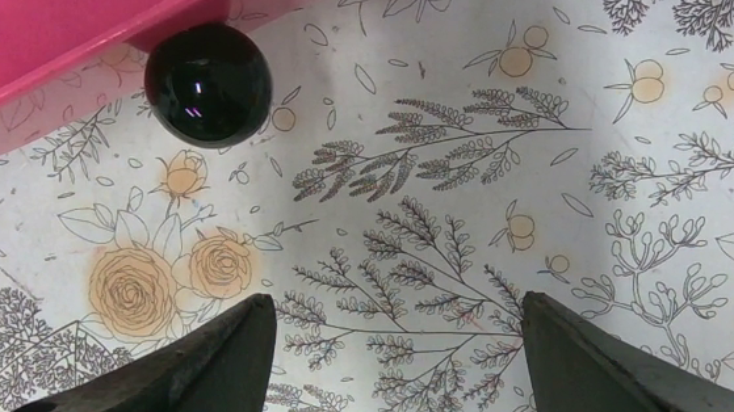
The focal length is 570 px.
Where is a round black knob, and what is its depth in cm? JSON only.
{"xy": [208, 74], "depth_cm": 13.3}
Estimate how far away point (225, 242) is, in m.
0.228
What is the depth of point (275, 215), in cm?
22.4
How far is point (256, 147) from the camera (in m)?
0.221
